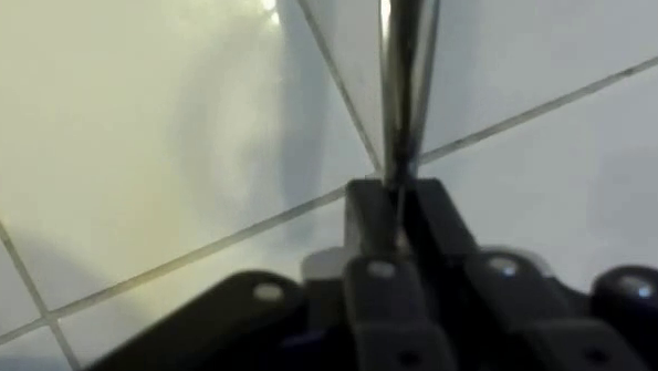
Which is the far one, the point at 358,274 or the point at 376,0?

The point at 376,0 is further away.

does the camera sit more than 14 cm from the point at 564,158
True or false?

true

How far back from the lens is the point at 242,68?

Looks like 22.9 cm.

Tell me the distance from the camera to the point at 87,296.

About 24.8 cm from the camera.

